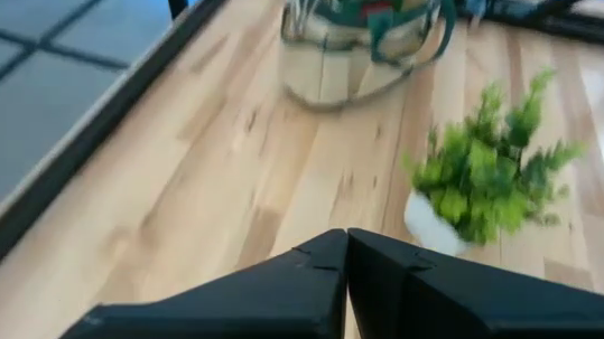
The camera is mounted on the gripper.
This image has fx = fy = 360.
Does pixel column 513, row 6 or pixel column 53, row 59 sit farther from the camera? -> Pixel column 53, row 59.
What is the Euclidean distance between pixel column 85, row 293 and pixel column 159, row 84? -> ~27.8 cm.
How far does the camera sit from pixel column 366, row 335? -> ~7.6 cm.
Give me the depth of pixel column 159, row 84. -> ~48.6 cm.
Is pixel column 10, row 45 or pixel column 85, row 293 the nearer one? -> Pixel column 85, row 293.
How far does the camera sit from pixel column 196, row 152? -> ~41.7 cm.
